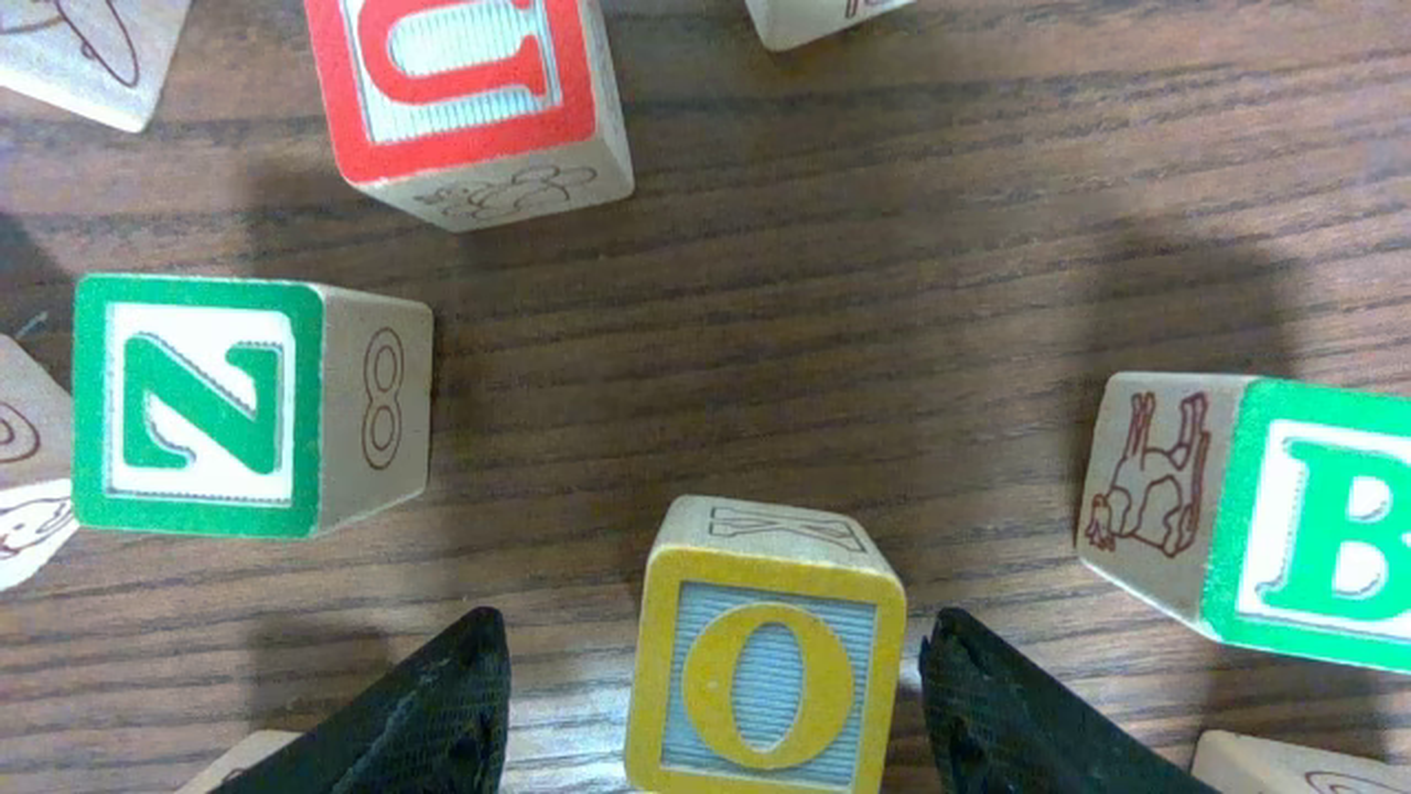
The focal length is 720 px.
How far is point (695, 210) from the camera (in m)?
0.108
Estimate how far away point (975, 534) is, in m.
0.109
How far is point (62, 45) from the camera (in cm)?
9.3
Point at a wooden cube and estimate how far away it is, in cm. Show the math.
Location: (772, 594)
Edge pixels: (640, 638), (899, 669)
Size in pixels = √((899 - 640)² + (669 - 638)²) = 261 px
Real size ≈ 2.9 cm
Depth = focal length × real size / size in pixels = 720 × 2.9 / 261 = 8.0 cm
